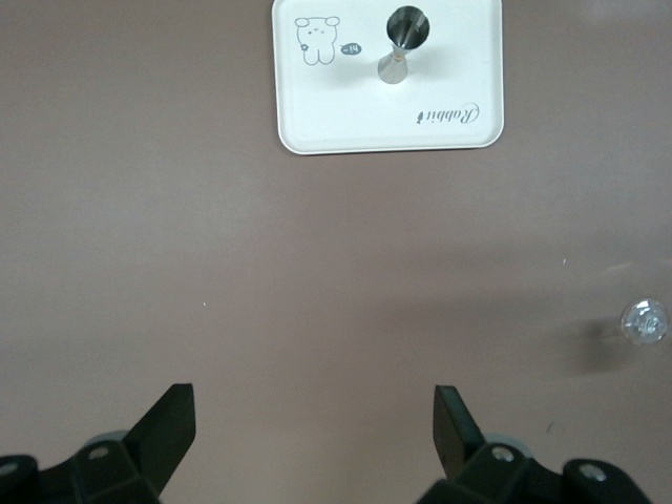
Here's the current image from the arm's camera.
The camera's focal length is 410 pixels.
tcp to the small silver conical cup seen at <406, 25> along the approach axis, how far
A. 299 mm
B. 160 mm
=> A
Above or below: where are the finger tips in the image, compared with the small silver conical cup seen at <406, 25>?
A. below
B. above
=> A
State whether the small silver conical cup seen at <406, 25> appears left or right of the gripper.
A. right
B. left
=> A
